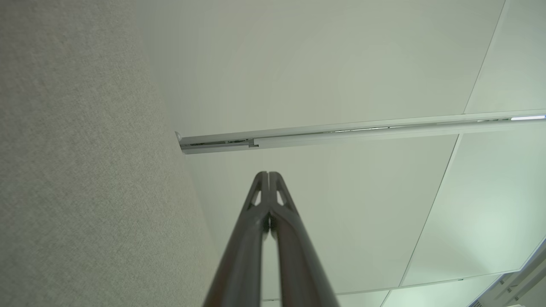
Between the point at 437,166 and the point at 66,168, the one more in the foreground is the point at 66,168.
Measured from the camera, the farther of the point at 175,83 and the point at 433,237 is the point at 433,237.
The camera is separated from the point at 126,122 by 24.0 cm.
Relative to the point at 84,271, the point at 375,140 is further back by 60.4 cm.
